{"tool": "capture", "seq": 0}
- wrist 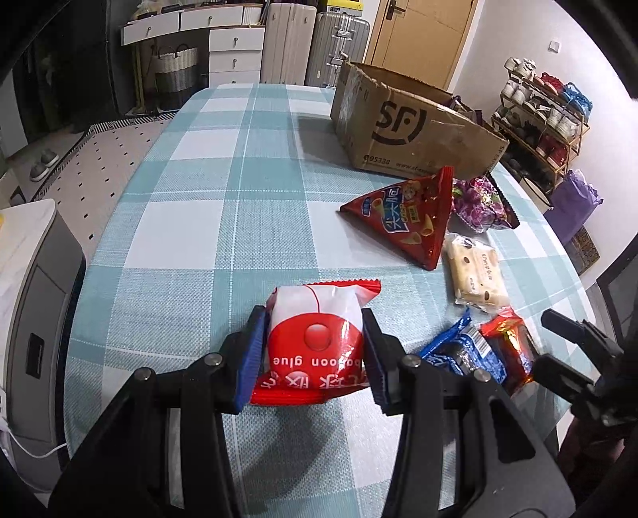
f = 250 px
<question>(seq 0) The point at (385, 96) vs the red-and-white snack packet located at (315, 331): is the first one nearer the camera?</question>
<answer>Nope.</answer>
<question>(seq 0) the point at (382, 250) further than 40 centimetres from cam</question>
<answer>Nope.</answer>
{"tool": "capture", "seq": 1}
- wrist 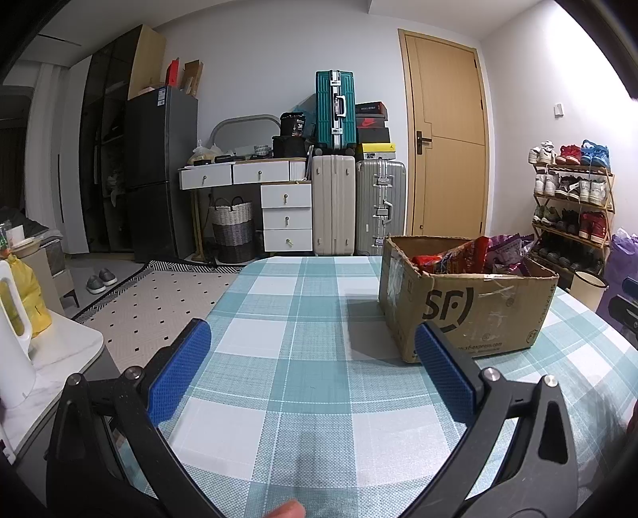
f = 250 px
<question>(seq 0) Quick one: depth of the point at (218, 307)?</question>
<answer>About 15 centimetres.</answer>
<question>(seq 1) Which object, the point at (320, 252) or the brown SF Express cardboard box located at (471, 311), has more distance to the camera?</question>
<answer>The point at (320, 252).</answer>
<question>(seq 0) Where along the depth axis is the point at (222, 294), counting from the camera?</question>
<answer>About 15 centimetres.</answer>
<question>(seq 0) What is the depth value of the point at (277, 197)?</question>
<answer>About 22 centimetres.</answer>
